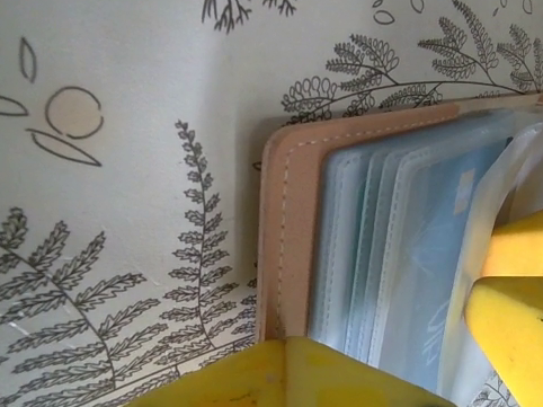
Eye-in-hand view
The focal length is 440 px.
| distance from camera to the blue-teal credit card @ (444,228) | 12 cm |
| the blue-teal credit card @ (444,228) side relative to gripper (left/right) | right |
| Aim at the blue-teal credit card @ (444,228) image vertical direction | up |
